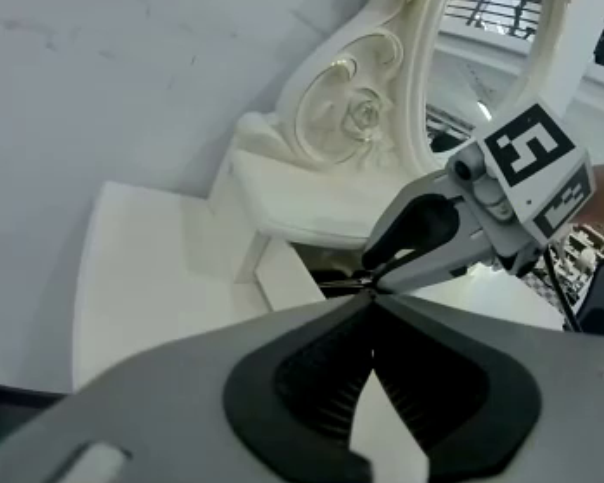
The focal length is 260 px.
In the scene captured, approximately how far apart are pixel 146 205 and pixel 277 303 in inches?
7.46

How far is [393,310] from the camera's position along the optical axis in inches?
3.92

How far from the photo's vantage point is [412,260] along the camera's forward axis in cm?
20.5

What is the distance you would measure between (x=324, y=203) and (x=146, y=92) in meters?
0.236

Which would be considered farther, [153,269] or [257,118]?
[257,118]

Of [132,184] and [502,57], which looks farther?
[502,57]

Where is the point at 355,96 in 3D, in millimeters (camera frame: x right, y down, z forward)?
(60, -177, 281)

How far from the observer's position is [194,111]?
28.3 centimetres

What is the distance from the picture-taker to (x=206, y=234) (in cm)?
31.4

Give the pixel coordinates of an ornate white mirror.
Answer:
(502, 23)

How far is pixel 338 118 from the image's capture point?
0.968 ft

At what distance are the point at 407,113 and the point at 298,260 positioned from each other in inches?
10.66

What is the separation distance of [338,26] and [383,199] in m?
0.269

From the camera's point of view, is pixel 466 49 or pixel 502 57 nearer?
pixel 502 57

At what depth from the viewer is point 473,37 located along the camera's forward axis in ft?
7.493

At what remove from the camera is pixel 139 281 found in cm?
22.8

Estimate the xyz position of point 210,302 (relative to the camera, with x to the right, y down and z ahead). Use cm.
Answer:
(-8.4, 5.7, 24.9)

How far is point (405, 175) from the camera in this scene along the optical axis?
1.464 feet
